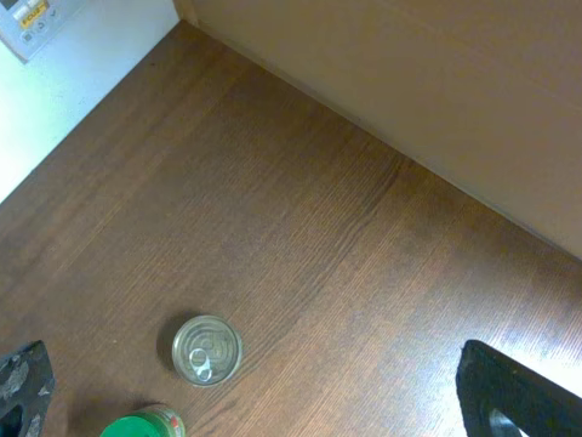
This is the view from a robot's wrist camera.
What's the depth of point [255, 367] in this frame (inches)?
17.9 in
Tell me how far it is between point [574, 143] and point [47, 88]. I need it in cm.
57.4 cm
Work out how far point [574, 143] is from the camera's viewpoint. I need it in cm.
36.5 cm
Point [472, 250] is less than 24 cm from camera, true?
no
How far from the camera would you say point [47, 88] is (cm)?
47.0 cm
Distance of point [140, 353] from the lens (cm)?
45.6 cm
